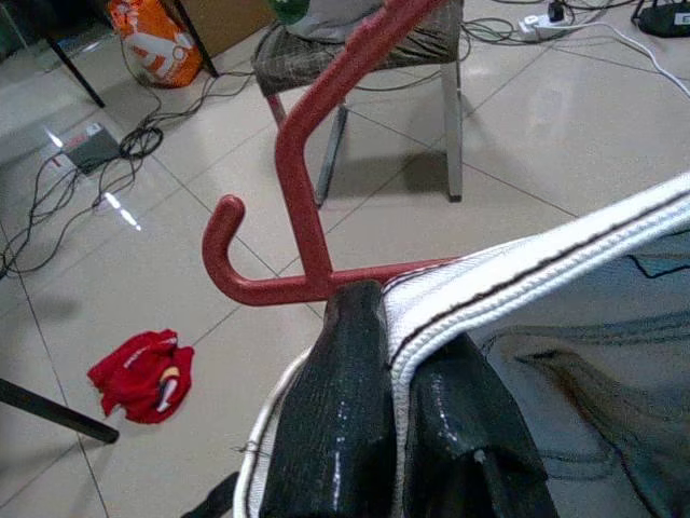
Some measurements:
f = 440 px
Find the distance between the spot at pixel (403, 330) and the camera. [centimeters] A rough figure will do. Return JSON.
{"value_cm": 7}

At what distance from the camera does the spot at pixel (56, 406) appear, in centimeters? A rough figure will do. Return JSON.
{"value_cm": 78}

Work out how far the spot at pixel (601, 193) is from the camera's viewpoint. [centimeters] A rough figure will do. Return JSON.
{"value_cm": 98}

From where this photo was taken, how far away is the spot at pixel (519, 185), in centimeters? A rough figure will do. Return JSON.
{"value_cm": 105}

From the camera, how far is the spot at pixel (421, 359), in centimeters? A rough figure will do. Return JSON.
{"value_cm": 6}

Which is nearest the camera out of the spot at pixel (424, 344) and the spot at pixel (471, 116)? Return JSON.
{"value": "spot at pixel (424, 344)"}

